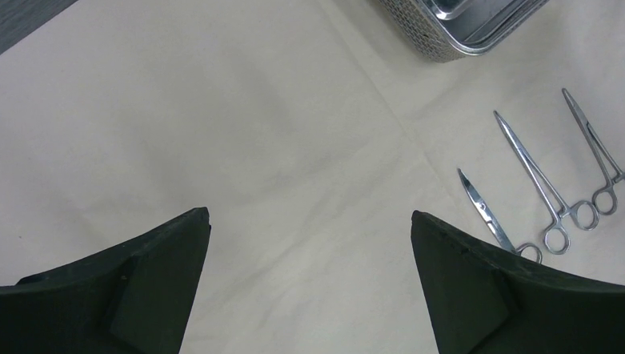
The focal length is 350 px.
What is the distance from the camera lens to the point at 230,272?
0.334m

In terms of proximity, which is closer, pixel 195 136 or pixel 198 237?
pixel 198 237

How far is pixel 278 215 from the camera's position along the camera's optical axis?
33.3cm

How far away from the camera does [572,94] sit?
1.128 ft

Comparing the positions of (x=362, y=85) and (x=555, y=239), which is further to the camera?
(x=555, y=239)

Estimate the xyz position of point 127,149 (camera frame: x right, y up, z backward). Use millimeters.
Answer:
(-171, 26, -319)

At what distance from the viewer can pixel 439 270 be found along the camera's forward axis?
0.378ft

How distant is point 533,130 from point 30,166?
0.483 metres

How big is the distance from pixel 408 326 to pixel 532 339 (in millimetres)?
312

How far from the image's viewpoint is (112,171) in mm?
320

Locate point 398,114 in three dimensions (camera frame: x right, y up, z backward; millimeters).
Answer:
(84, 61, -333)

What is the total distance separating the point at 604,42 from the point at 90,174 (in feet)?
1.700

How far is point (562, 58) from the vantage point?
34.0 centimetres

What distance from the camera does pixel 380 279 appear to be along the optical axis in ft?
1.130

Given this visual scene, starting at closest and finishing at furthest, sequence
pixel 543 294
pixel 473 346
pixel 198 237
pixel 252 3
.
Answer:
pixel 543 294 → pixel 473 346 → pixel 198 237 → pixel 252 3

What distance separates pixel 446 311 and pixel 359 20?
28.7 cm

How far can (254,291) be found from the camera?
33.7 cm

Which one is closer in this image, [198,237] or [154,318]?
[154,318]

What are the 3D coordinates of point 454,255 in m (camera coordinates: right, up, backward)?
(0.043, -0.023, -0.103)

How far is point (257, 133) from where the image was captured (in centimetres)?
32.6

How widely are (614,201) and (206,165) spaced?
41.7 cm

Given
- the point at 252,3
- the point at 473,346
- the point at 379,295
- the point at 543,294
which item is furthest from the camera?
the point at 379,295
